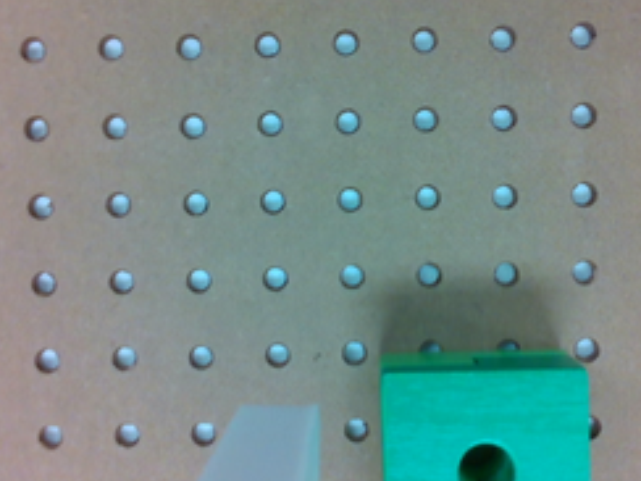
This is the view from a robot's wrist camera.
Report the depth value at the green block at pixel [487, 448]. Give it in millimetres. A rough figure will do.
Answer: 256
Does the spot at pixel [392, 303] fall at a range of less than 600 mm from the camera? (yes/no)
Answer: yes
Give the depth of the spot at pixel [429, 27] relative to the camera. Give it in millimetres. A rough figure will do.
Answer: 256
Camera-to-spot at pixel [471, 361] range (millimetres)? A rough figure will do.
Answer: 248
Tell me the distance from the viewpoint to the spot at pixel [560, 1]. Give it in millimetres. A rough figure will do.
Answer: 253
